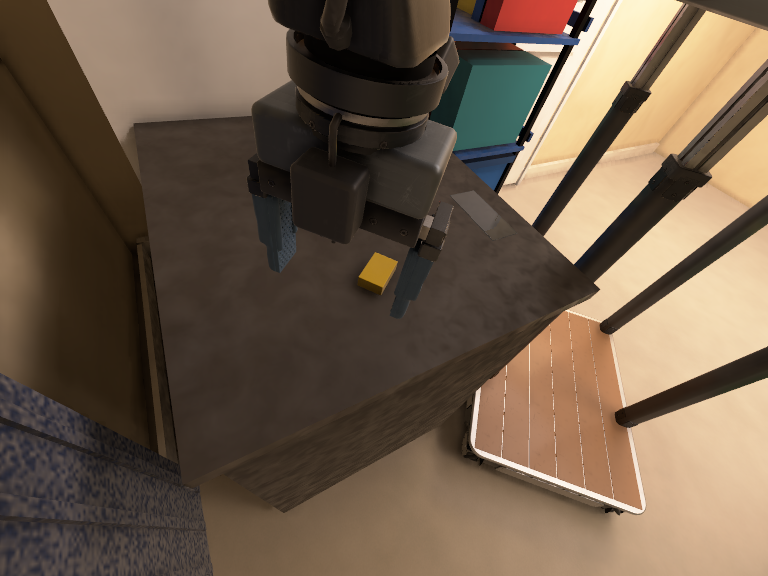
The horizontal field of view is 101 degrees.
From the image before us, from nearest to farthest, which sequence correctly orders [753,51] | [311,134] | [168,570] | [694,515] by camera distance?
[311,134]
[168,570]
[694,515]
[753,51]

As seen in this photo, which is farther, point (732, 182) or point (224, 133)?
point (732, 182)

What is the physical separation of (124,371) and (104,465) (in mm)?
746

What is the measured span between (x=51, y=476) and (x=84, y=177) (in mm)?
1261

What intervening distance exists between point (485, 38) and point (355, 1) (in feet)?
3.82

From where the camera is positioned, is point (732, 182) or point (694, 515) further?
point (732, 182)

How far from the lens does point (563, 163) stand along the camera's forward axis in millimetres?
2506

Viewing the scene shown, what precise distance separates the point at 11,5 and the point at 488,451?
1791 millimetres

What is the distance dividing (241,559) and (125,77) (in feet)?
3.80

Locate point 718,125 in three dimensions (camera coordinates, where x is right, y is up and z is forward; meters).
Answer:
(0.502, 0.244, 0.473)

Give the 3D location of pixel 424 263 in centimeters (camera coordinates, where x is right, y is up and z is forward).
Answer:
(2.5, 1.5, 19.6)

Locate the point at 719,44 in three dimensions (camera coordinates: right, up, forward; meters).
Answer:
(2.506, 1.819, 2.350)

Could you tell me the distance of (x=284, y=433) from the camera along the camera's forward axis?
304 millimetres

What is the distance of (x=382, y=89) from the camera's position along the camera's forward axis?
11.6cm

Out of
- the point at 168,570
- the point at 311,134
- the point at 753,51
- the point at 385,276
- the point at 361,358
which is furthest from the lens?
the point at 753,51

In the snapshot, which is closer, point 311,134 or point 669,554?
point 311,134

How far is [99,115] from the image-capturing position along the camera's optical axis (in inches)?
40.50

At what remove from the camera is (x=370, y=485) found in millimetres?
1022

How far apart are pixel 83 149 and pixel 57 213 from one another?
34.0 cm

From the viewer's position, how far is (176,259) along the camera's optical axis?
411mm

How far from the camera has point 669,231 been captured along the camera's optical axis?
2.27m

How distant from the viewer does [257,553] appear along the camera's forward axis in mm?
880

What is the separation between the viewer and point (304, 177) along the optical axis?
13.8 cm
